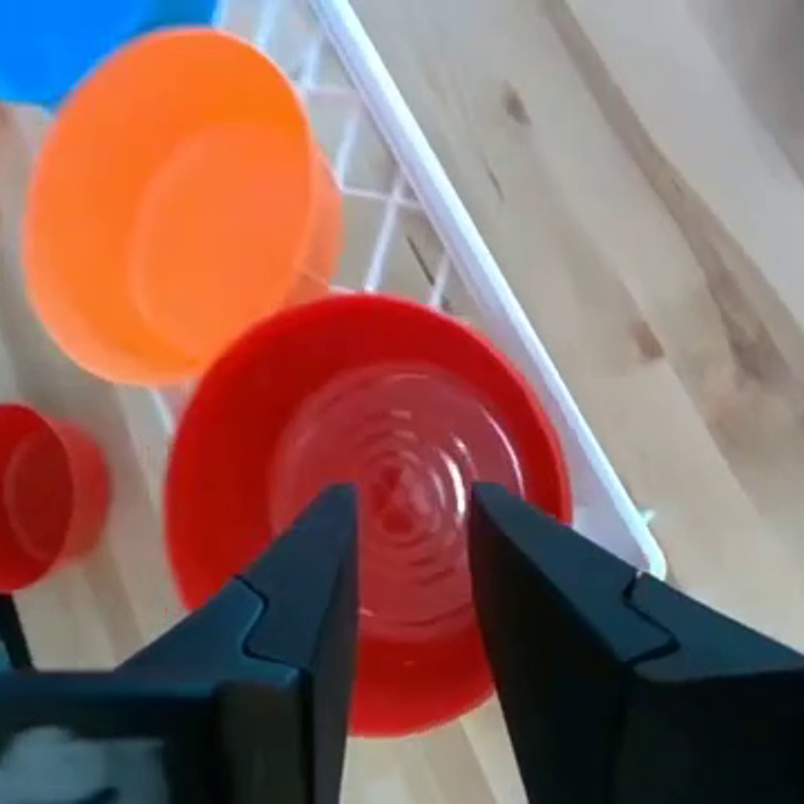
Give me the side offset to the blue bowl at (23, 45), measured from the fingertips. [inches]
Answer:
Left by 6.1 in.
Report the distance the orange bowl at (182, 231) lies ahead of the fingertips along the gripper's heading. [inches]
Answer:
7.3 in.
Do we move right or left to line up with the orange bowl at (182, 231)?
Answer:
Left.
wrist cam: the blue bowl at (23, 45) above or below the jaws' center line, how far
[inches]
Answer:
Up by 3.5 in.
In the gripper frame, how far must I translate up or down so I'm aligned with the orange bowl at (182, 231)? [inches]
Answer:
Up by 0.7 in.
